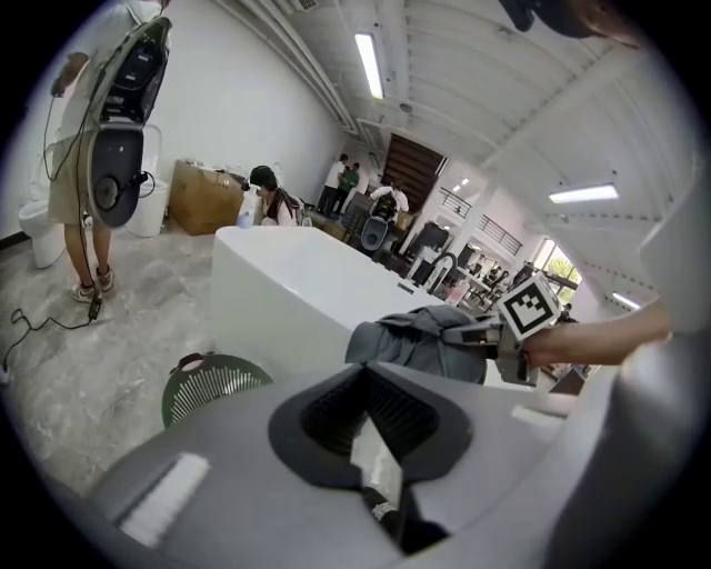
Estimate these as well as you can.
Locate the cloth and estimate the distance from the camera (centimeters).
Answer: (418, 340), 29.1cm
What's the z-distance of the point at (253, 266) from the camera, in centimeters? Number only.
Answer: 41.1
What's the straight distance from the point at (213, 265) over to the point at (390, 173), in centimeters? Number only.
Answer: 452.9
